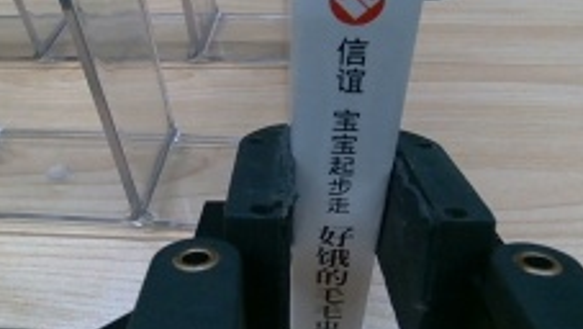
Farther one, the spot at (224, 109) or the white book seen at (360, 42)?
The spot at (224, 109)
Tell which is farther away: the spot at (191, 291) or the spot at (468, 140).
The spot at (468, 140)
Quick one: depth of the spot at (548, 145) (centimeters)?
Around 21.6 centimetres
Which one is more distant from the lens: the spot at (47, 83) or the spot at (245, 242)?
The spot at (47, 83)
